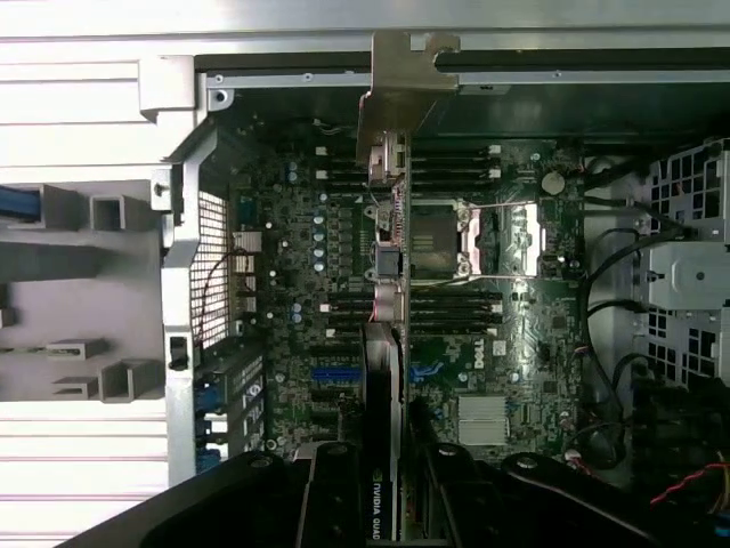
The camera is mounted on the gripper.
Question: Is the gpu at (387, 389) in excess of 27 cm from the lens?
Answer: no

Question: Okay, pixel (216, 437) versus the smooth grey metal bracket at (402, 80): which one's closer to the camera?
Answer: the smooth grey metal bracket at (402, 80)

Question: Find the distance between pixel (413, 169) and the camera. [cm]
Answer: approximately 39.3 cm

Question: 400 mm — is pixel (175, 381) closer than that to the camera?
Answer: yes

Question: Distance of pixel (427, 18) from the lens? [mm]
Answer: approximately 408 mm

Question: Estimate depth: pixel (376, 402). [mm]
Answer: approximately 138 mm

